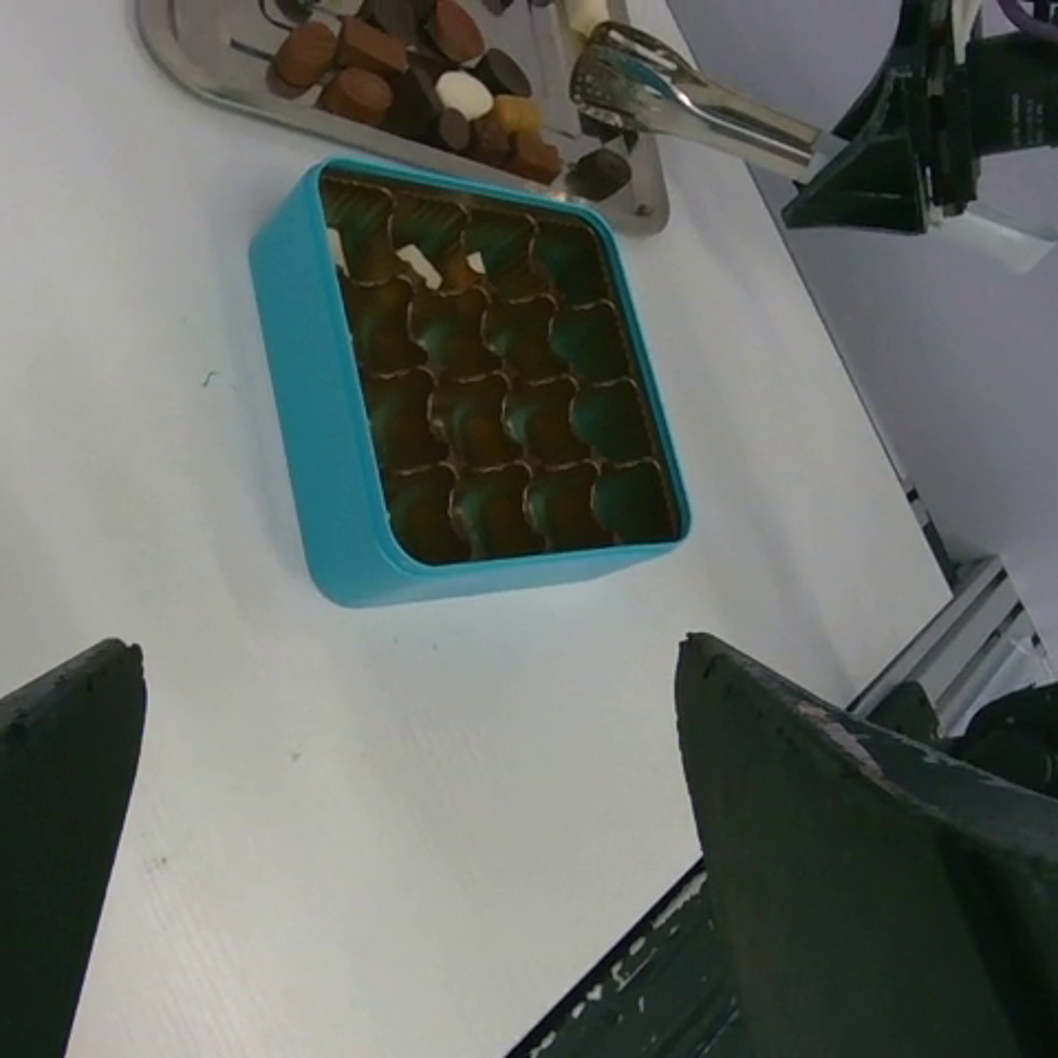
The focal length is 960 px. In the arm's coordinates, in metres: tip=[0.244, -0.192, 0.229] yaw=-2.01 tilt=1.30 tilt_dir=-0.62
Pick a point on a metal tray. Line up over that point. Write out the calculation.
Metal tray: at (225, 42)
Spot straight below the gripper: (58, 786)
Error right in the image ~ 0.033 m
Error up in the image ~ 0.348 m
Image right, in the arm's axes = (cos(yaw), sin(yaw)) = (cos(-2.01), sin(-2.01)) = (-0.425, -0.905)
Image up, in the arm's axes = (-sin(yaw), cos(yaw)) = (0.905, -0.425)
Move = error right * image right + error up * image up = 0.033 * (-0.425, -0.905) + 0.348 * (0.905, -0.425) = (0.301, -0.178) m
New position = tip + move = (0.244, -0.192) + (0.301, -0.178) = (0.545, -0.370) m
Distance to move = sqrt(0.301**2 + (-0.178)**2) = 0.350 m
Lined up before the move (within 0.02 m)? 0.350 >= 0.02, so no
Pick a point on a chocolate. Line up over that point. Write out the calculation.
Chocolate: at (303, 60)
Spot straight below the gripper: (58, 786)
Error right in the image ~ 0.067 m
Error up in the image ~ 0.345 m
Image right, in the arm's axes = (cos(yaw), sin(yaw)) = (cos(-2.01), sin(-2.01)) = (-0.425, -0.905)
Image up, in the arm's axes = (-sin(yaw), cos(yaw)) = (0.905, -0.425)
Move = error right * image right + error up * image up = 0.067 * (-0.425, -0.905) + 0.345 * (0.905, -0.425) = (0.284, -0.207) m
New position = tip + move = (0.244, -0.192) + (0.284, -0.207) = (0.528, -0.399) m
Distance to move = sqrt(0.284**2 + (-0.207)**2) = 0.351 m
Lined up before the move (within 0.02 m)? 0.351 >= 0.02, so no
